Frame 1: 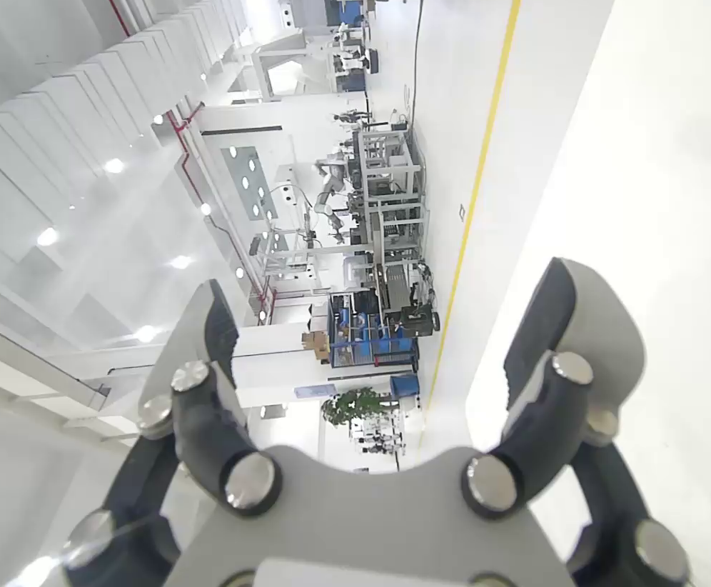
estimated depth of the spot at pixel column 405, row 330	4.53 meters
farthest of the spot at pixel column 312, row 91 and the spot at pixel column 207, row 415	the spot at pixel column 312, row 91
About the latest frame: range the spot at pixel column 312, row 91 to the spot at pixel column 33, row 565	6.94 meters
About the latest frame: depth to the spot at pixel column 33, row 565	3.79 meters
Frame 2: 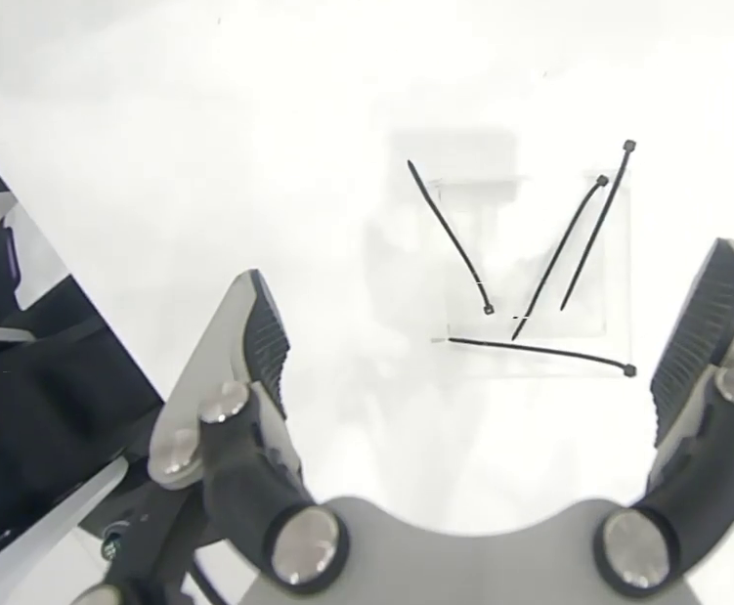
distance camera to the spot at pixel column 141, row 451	0.69 meters
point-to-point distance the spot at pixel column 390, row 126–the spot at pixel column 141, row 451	0.61 meters
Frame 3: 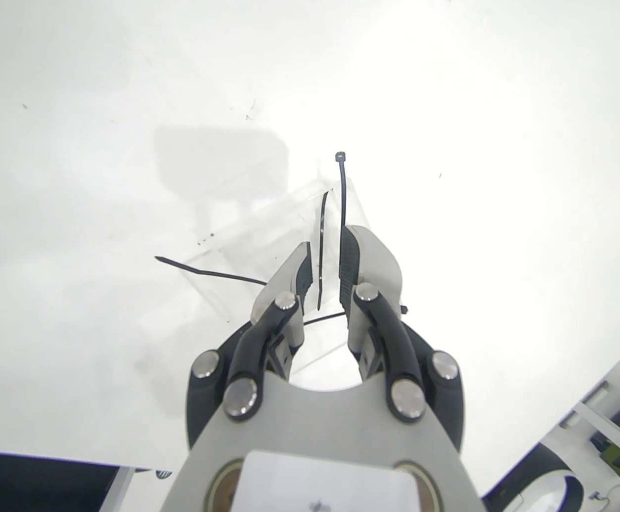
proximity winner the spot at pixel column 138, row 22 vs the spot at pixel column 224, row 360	the spot at pixel column 224, row 360
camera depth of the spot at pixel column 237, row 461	0.05 meters
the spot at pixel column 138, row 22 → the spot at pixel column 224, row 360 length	0.16 meters
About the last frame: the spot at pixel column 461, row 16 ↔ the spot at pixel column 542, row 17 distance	0.07 meters
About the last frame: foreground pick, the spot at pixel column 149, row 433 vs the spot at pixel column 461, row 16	the spot at pixel column 461, row 16
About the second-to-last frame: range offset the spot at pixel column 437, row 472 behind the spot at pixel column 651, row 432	0.04 meters
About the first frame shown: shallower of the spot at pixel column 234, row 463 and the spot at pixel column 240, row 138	the spot at pixel column 234, row 463
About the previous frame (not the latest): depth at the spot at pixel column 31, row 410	0.61 meters
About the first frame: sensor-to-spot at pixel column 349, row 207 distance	4.33 meters
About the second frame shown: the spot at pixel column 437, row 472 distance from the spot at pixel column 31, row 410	0.53 meters
